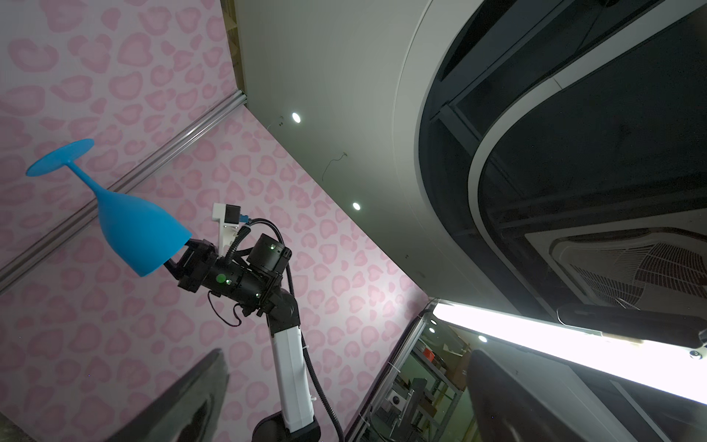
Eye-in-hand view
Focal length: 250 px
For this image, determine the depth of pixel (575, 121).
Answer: 171.7 cm
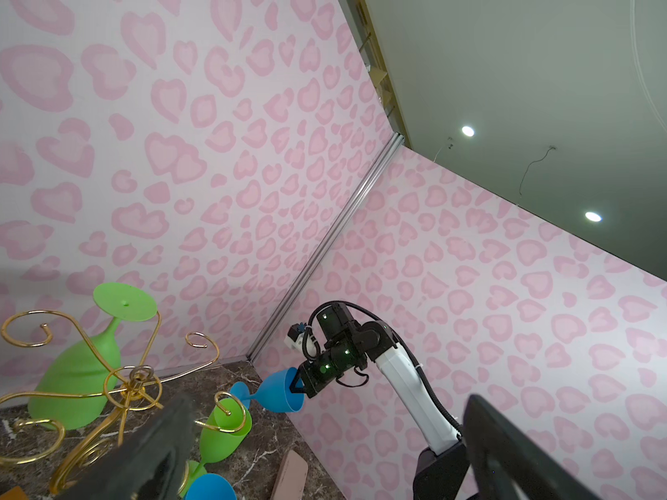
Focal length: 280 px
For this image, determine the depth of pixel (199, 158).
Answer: 54.6 cm
